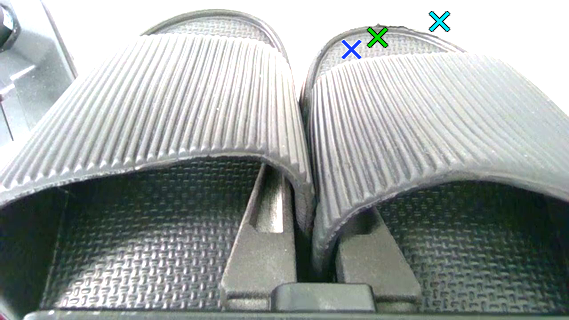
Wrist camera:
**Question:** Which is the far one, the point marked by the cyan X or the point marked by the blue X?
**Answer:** point marked by the cyan X

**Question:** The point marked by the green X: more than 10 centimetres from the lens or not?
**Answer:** Yes

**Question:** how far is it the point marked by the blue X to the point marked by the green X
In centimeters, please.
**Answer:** 1.7

